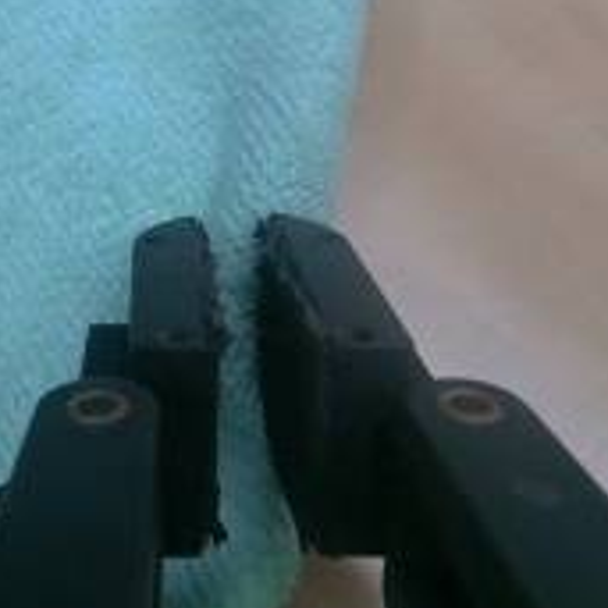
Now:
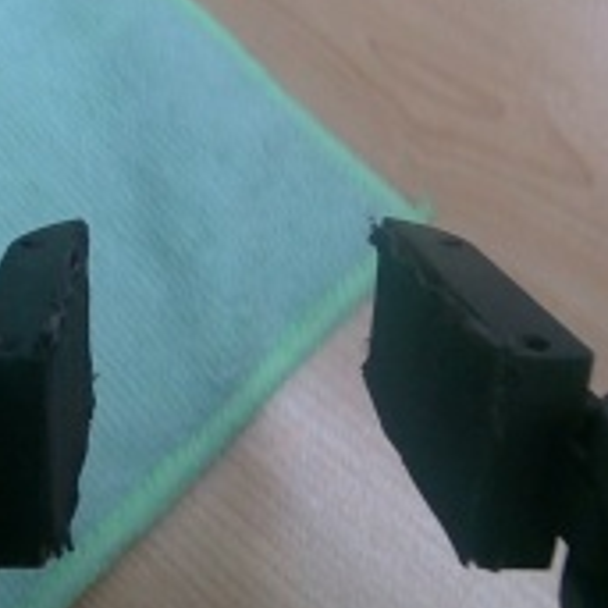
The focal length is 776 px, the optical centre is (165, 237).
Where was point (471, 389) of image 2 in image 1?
on the gripper
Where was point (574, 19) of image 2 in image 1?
out of view
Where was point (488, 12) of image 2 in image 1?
out of view
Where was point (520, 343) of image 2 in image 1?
on the gripper
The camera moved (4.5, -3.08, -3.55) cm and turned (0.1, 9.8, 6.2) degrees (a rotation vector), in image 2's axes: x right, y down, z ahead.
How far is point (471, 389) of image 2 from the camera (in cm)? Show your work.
Match in image 1: it moves with the camera, so can't triangulate
Depth: about 7.5 cm
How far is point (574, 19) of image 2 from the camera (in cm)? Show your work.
Match in image 1: out of view, so can't triangulate
Depth: about 19.8 cm
